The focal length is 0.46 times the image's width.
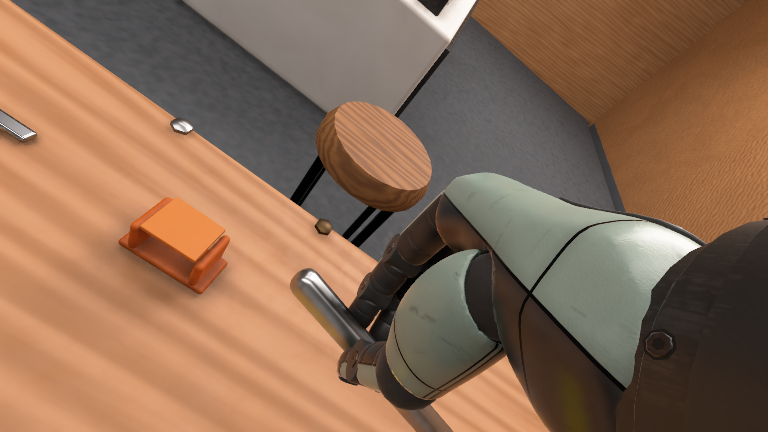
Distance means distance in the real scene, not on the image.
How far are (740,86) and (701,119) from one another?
15.60 inches

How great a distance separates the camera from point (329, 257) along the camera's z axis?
1.710 ft

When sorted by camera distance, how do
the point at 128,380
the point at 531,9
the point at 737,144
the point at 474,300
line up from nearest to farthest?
the point at 474,300
the point at 128,380
the point at 737,144
the point at 531,9

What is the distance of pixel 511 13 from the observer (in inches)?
200.12

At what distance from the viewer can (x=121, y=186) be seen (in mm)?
415

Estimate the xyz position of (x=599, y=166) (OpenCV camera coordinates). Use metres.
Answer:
(2.680, -0.616, 4.514)

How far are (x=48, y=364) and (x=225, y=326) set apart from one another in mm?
141

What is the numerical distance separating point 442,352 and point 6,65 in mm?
595

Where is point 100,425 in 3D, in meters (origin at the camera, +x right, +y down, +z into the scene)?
(-0.233, 0.172, 0.298)

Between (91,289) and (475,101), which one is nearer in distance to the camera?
(91,289)

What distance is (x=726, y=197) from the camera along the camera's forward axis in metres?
2.903

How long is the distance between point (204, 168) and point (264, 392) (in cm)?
29.6

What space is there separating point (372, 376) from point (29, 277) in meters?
0.372

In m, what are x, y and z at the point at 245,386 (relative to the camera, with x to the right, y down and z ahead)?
(-0.142, 0.174, 0.371)

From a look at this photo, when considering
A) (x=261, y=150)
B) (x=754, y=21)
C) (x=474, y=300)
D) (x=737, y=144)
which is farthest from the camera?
(x=754, y=21)

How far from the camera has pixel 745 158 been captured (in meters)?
2.975

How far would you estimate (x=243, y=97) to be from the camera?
1.674 m

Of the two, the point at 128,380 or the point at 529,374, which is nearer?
the point at 529,374

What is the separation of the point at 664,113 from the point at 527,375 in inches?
210.92

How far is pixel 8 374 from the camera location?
0.285 meters

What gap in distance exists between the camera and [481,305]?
85 millimetres

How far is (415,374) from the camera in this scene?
0.331 ft

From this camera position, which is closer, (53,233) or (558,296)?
(558,296)
